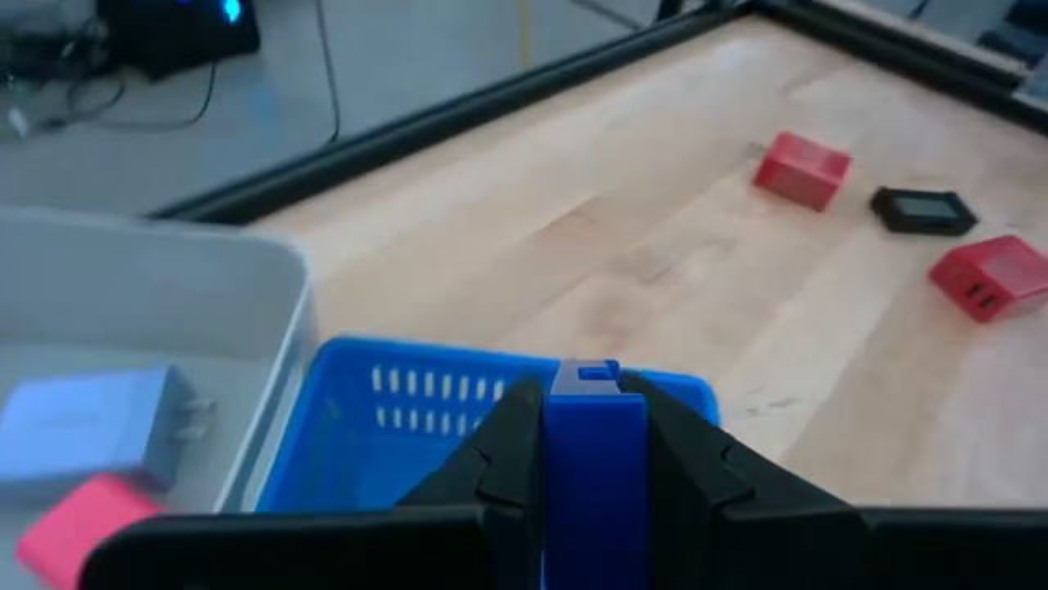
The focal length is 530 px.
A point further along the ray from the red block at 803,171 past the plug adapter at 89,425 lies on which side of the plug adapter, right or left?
left

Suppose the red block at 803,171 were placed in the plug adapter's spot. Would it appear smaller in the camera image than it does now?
no

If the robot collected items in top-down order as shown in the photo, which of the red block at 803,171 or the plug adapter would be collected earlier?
the red block

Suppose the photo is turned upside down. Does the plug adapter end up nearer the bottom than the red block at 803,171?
no

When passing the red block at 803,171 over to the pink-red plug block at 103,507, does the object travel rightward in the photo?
no

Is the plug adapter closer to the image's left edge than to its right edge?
yes

